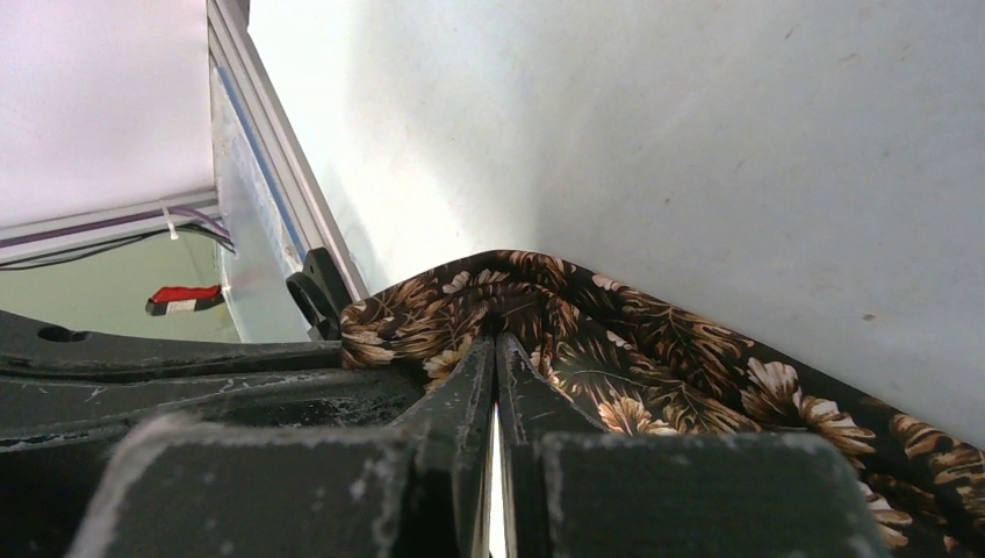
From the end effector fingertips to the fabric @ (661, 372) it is 50 mm.
